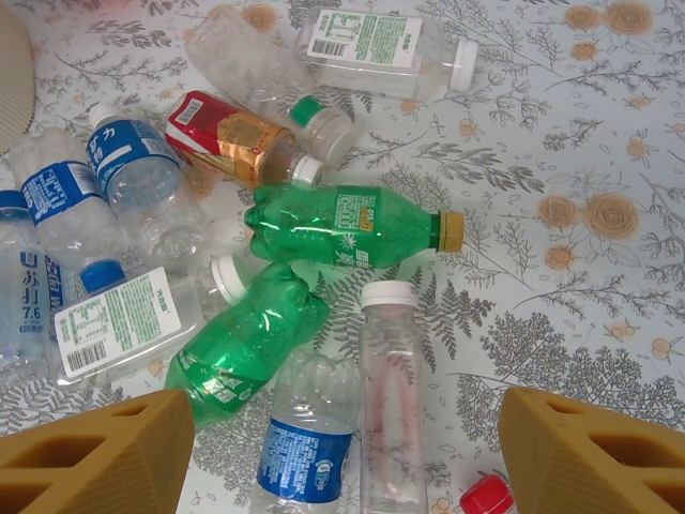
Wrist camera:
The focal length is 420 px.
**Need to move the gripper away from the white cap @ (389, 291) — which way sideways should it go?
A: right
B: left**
B: left

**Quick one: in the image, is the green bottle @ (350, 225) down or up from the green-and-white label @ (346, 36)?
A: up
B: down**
B: down

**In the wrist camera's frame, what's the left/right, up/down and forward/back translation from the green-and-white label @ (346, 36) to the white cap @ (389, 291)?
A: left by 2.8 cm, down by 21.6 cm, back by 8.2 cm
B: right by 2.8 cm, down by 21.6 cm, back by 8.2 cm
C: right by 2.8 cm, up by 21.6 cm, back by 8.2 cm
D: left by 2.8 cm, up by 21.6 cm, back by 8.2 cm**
B: right by 2.8 cm, down by 21.6 cm, back by 8.2 cm

